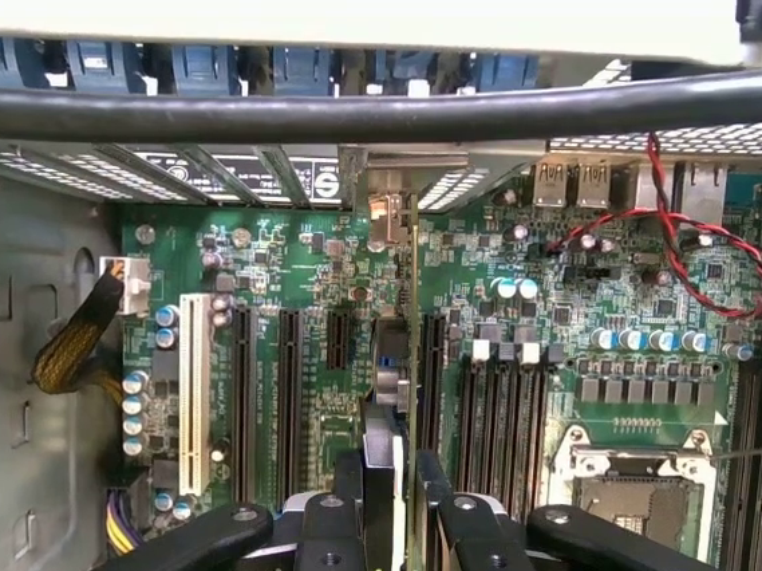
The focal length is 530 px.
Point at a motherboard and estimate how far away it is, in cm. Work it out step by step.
Location: (577, 382)
Opposite edges: (124, 346), (739, 375)
Span in the image = sqrt((739 - 124)^2 + (375 - 346)^2) = 616 px
Physical span ≈ 27.5 cm
Depth = focal length * physical span / span in the image = 530 * 27.5 / 616 = 23.7 cm
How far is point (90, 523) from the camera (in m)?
0.22
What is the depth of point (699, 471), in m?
0.23
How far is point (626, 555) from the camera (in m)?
0.09
